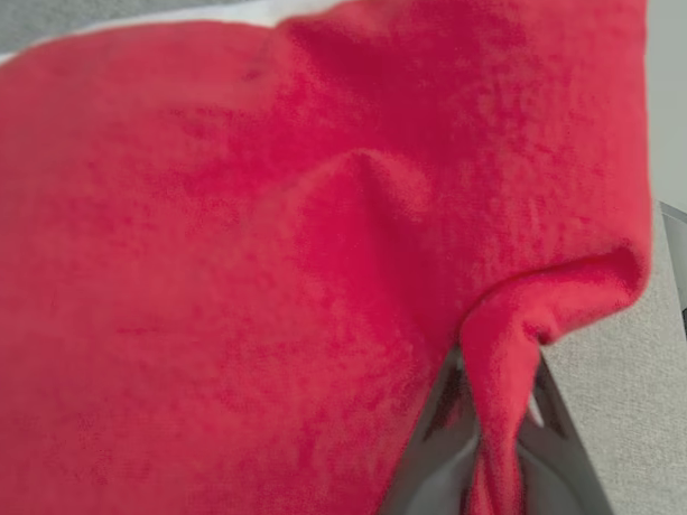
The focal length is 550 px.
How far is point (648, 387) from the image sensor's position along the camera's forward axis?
209 millimetres

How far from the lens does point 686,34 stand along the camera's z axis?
54.5cm

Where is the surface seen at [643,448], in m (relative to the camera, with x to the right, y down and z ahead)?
(0.115, 0.074, 0.190)

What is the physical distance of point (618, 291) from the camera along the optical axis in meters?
0.09

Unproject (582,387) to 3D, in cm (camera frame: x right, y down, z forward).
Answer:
(8.8, 4.8, 18.9)

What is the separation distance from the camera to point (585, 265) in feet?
0.30

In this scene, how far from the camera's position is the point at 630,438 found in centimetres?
19.0

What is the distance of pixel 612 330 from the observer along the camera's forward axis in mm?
214

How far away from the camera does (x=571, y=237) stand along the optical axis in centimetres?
8.9

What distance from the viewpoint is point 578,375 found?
0.629 feet
